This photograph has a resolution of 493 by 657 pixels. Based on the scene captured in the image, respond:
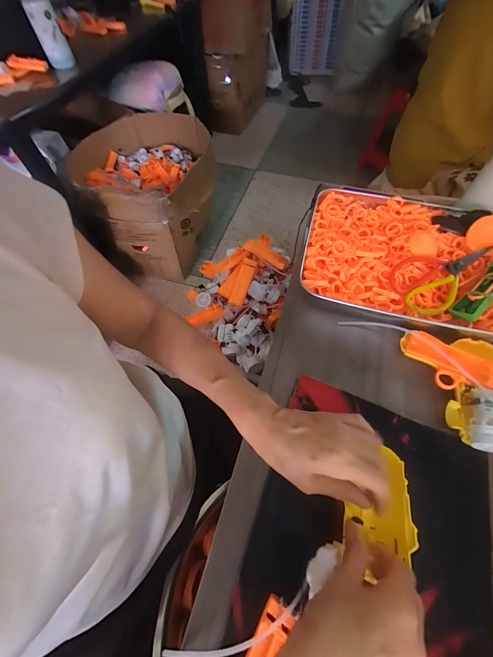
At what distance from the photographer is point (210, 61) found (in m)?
1.566

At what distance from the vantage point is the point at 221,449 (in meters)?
0.458

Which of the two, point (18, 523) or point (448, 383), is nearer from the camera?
point (18, 523)

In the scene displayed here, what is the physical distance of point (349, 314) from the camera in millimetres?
414

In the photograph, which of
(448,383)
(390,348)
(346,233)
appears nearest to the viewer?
(448,383)

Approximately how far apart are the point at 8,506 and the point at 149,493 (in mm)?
177

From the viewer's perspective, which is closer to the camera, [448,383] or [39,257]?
[39,257]

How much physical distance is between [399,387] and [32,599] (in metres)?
0.392

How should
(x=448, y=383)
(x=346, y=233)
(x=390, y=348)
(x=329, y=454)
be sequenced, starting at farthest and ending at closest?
(x=346, y=233) > (x=390, y=348) > (x=448, y=383) > (x=329, y=454)

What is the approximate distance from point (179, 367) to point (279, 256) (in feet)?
1.369

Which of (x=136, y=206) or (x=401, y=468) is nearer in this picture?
(x=401, y=468)

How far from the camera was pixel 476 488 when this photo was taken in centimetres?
32.2

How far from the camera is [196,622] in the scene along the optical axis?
0.928ft

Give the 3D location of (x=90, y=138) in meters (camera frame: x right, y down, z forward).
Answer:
(-0.676, -0.833, 1.166)

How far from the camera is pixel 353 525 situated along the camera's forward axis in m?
0.279

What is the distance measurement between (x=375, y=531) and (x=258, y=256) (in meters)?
0.536

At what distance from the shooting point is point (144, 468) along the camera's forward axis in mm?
315

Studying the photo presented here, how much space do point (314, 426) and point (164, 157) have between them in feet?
4.619

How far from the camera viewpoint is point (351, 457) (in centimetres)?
24.9

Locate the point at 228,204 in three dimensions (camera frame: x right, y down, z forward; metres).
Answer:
(-0.108, -0.818, 1.746)

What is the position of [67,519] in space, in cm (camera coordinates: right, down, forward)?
(-12.5, 13.2, 21.4)

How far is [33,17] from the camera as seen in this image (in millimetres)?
820

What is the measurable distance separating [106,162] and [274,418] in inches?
58.96
